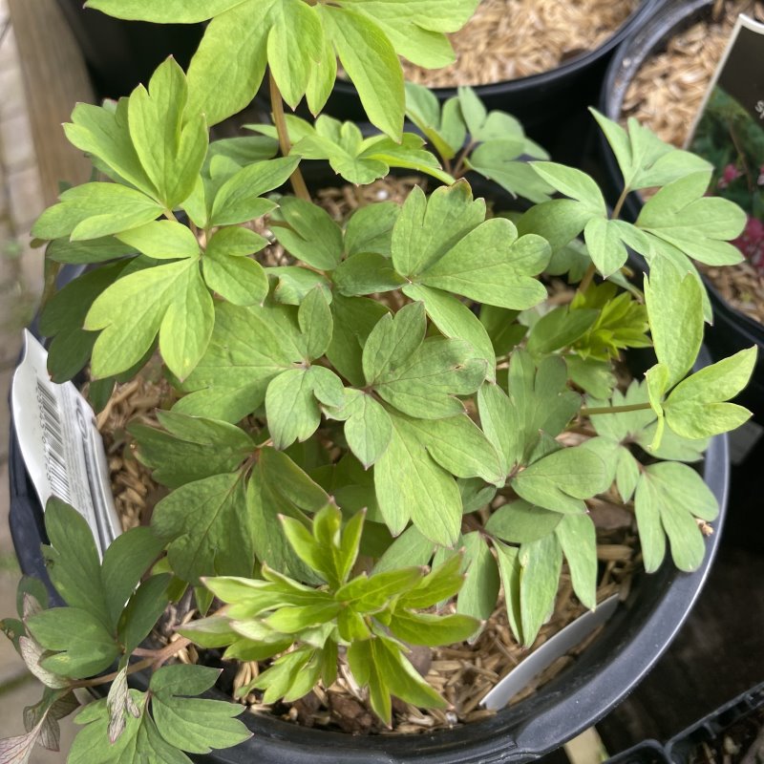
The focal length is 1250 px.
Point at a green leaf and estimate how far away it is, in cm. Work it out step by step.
Position in the image: (168, 133)
Edge pixels: (159, 68), (178, 203)
Apparent size = sqrt((178 - 159)**2 + (203 - 68)**2) = 136 px
True size ~ 3.6 cm
Distance from the camera = focal length * true size / apparent size = 1250 * 3.6 / 136 = 33.1 cm
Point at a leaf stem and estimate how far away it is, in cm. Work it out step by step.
Position in the image: (286, 137)
Edge pixels: (268, 73), (307, 201)
Apparent size = sqrt((307 - 268)**2 + (201 - 73)**2) = 134 px
True size ~ 3.9 cm
Distance from the camera = focal length * true size / apparent size = 1250 * 3.9 / 134 = 36.4 cm
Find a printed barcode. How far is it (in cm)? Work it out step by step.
Position in the image: (53, 444)
Edge pixels: (38, 380), (64, 500)
Apparent size = sqrt((64 - 38)**2 + (500 - 380)**2) = 123 px
True size ~ 3.8 cm
Distance from the camera = focal length * true size / apparent size = 1250 * 3.8 / 123 = 38.6 cm
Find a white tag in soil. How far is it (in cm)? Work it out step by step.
Position in the image: (62, 444)
Edge pixels: (24, 333), (106, 545)
Apparent size = sqrt((106 - 24)**2 + (545 - 333)**2) = 227 px
True size ~ 7.1 cm
Distance from the camera = focal length * true size / apparent size = 1250 * 7.1 / 227 = 39.1 cm
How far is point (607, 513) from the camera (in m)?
0.436
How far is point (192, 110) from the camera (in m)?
0.326
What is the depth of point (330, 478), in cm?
37.2
